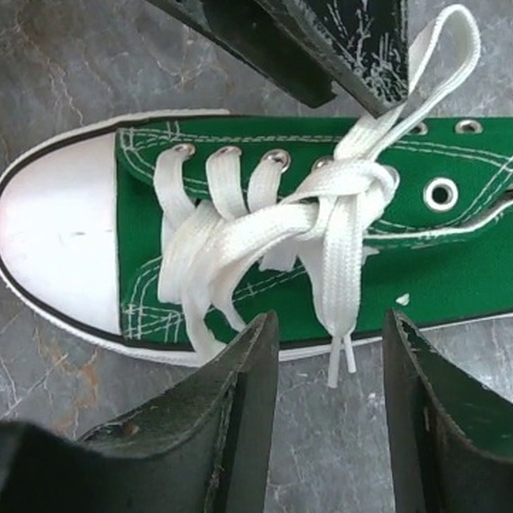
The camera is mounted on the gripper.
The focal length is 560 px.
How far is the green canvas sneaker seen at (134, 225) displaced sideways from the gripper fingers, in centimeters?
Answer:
Left 6.5 centimeters.
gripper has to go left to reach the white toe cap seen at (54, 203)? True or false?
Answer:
True.
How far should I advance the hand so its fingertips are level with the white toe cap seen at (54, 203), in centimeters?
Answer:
About 5.3 centimeters.
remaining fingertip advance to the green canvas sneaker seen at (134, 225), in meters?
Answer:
About 0.044 meters.
